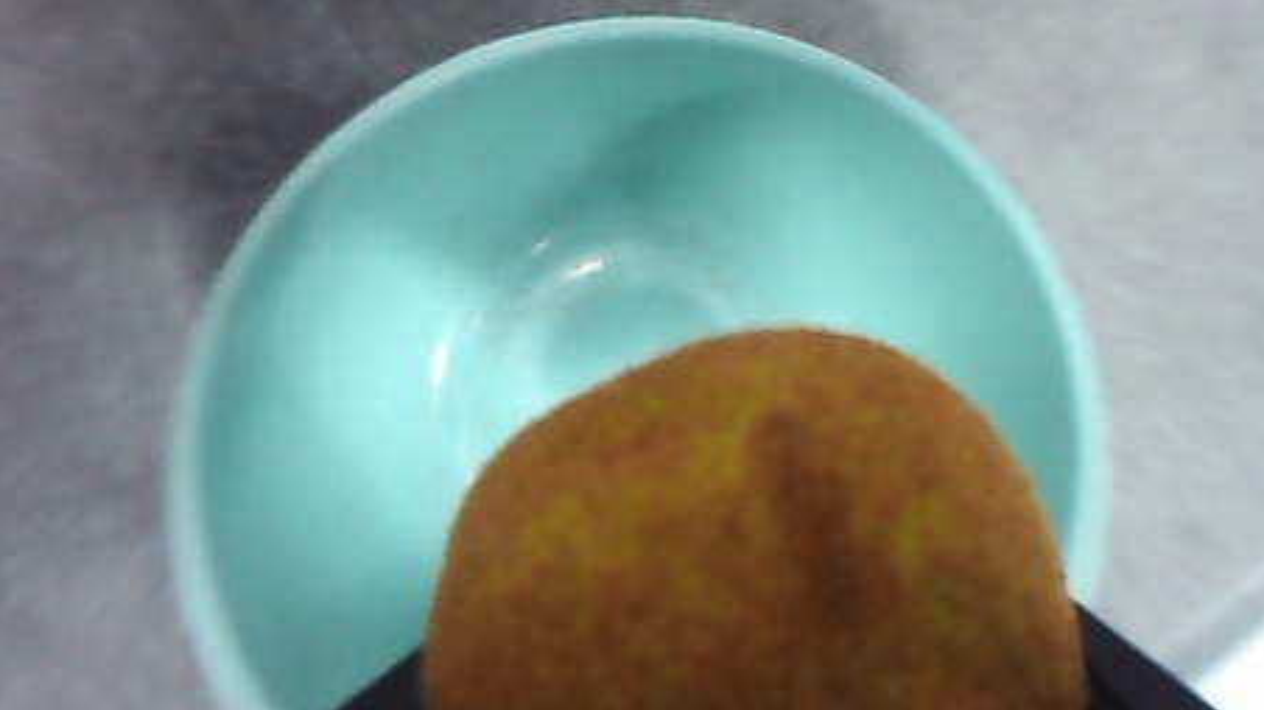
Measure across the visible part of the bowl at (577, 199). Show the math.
True span ≈ 12.2 cm
Edges: (174, 437), (1052, 264)
Apparent span = √((1052 − 174)² + (437 − 264)²) = 895 px
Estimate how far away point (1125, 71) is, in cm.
22.8
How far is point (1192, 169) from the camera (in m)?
0.23
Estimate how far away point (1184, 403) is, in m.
0.23
